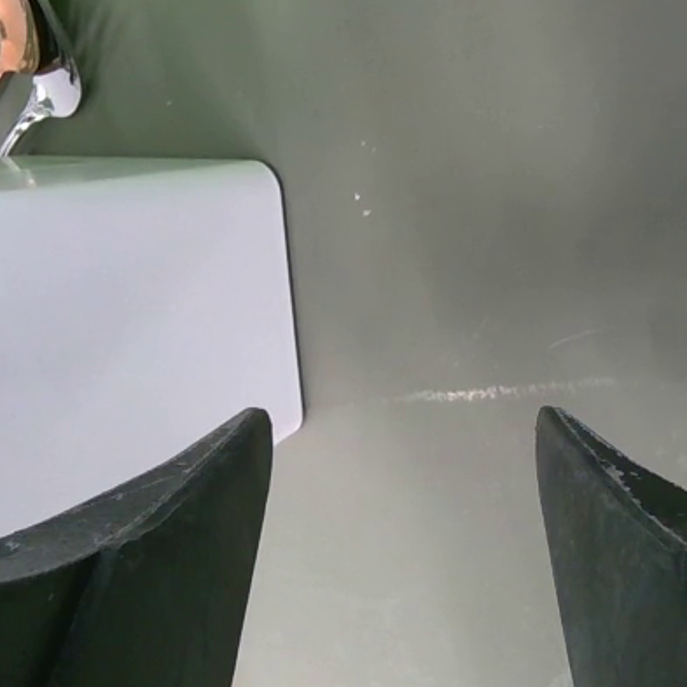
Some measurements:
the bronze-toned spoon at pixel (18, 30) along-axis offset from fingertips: 0.149 metres
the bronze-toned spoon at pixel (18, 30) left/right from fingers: 0.134 metres left
